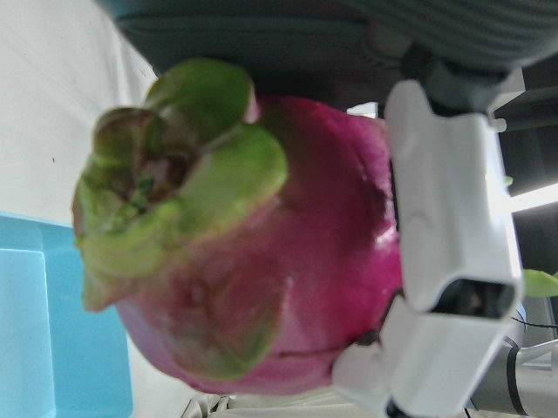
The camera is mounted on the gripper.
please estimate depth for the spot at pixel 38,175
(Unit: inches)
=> Approximately 22.4 inches.
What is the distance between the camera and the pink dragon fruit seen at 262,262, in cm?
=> Around 8.7 centimeters.
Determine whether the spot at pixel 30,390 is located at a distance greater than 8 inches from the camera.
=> Yes.
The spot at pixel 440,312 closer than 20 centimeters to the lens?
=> Yes.
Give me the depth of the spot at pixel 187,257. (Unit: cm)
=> Maybe 8.4 centimeters.
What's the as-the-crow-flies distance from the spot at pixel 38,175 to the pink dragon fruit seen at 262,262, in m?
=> Roughly 0.593 meters in a straight line.
